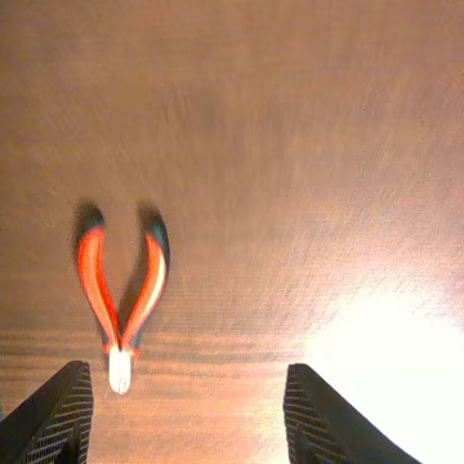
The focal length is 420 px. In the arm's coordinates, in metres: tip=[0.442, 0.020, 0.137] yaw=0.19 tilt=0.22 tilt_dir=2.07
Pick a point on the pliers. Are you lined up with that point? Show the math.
Pliers: at (120, 340)
Spot straight below the gripper: (205, 236)
Gap right in the picture ~ -0.050 m
Gap up in the picture ~ -0.065 m
Picture right, in the arm's axes = (cos(yaw), sin(yaw)) = (cos(0.19), sin(0.19)) = (0.982, 0.189)
Picture up, in the arm's axes = (-sin(yaw), cos(yaw)) = (-0.189, 0.982)
Move = gap right * picture right + gap up * picture up = -0.050 * (0.982, 0.189) + (-0.065) * (-0.189, 0.982) = (-0.037, -0.073) m
Goal = tip + move = (0.442, 0.020) + (-0.037, -0.073) = (0.405, -0.053) m
Length of the move = sqrt((-0.037)**2 + (-0.073)**2) = 0.082 m
Lined up (within 0.02 m)? 0.082 >= 0.02, so no
